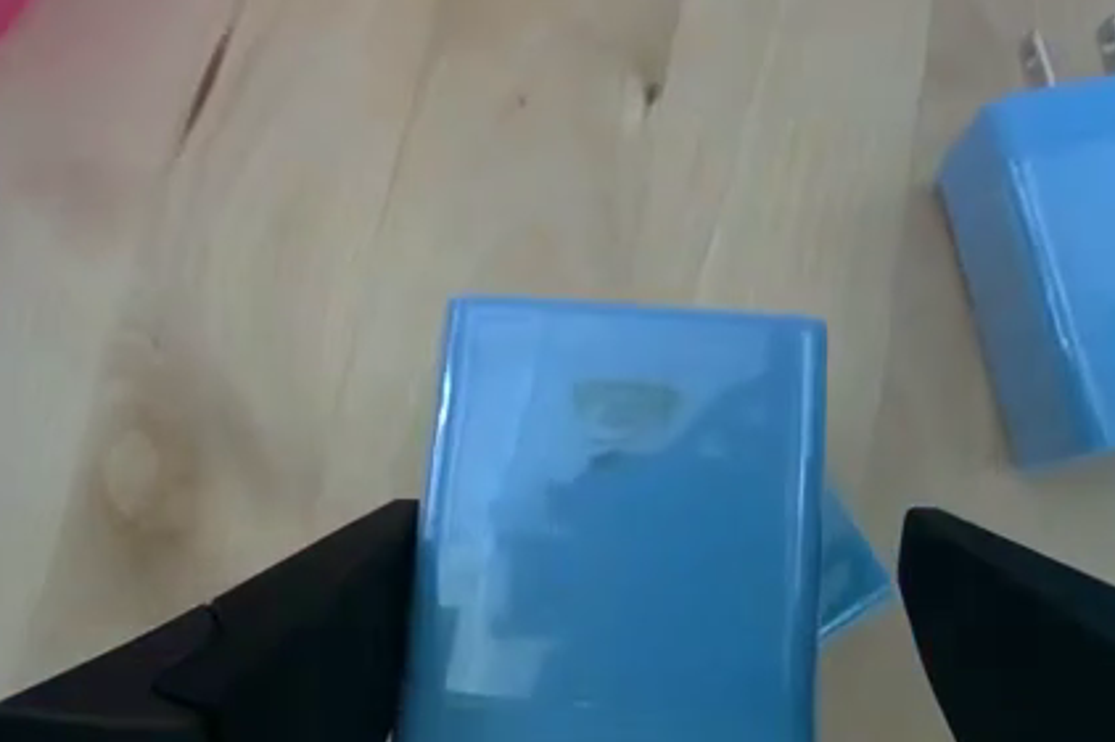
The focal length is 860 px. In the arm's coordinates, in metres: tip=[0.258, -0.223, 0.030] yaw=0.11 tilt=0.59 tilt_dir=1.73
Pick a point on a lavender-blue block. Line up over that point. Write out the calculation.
Lavender-blue block: pixel (614, 566)
Going straight down, the gripper lands at: (660, 540)
Error right in the image ≈ -0.006 m
Error up in the image ≈ -0.003 m
Image right, in the arm's axes = (cos(yaw), sin(yaw)) = (cos(0.11), sin(0.11)) = (0.994, 0.110)
Image up, in the arm's axes = (-sin(yaw), cos(yaw)) = (-0.110, 0.994)
Move = error right × image right + error up × image up = -0.006 × (0.994, 0.110) + (-0.003) × (-0.110, 0.994) = (-0.006, -0.004) m
Target = tip + move = (0.258, -0.223) + (-0.006, -0.004) = (0.252, -0.227) m
Distance to move = √((-0.006)² + (-0.004)²) = 0.007 m
Already lined up (within 0.02 m)? 0.007 < 0.02, so yes
